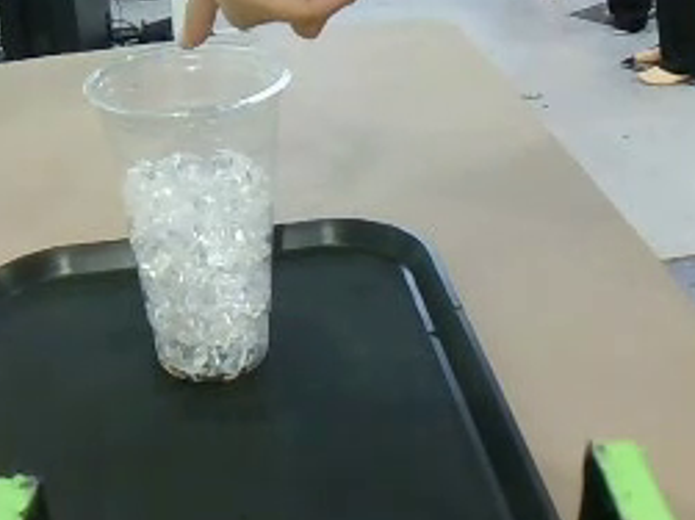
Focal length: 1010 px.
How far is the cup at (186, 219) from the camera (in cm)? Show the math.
Real size ~ 15.1 cm
Edge pixels: (186, 48), (186, 377)
Size in the image = 377 - 48 = 329 px
Depth = focal length * real size / size in the image = 1010 * 15.1 / 329 = 46.4 cm
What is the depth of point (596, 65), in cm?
328.7
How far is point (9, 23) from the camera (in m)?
2.97
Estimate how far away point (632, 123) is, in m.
2.81
